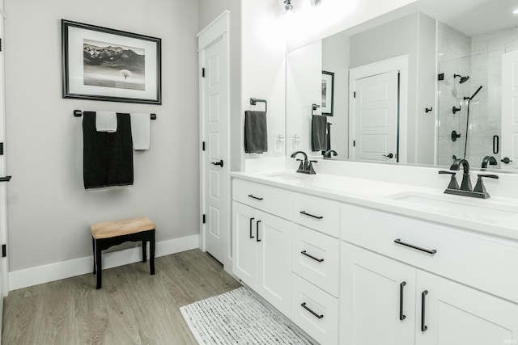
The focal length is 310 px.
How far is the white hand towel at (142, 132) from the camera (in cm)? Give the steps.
Edges: (140, 113), (140, 150)
Physical size ≈ 33.0 cm
Apparent size = 150 - 113 = 37 px
Distance = focal length × physical size / apparent size = 310 × 33.0 / 37 = 276.5 cm
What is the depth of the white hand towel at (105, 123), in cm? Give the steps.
Edges: (95, 121), (117, 121)
Physical size ≈ 17.6 cm
Apparent size = 117 - 95 = 22 px
Distance = focal length × physical size / apparent size = 310 × 17.6 / 22 = 248.0 cm
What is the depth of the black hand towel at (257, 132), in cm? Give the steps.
Edges: (256, 110), (256, 153)
Physical size ≈ 33.9 cm
Apparent size = 153 - 110 = 43 px
Distance = focal length × physical size / apparent size = 310 × 33.9 / 43 = 244.4 cm
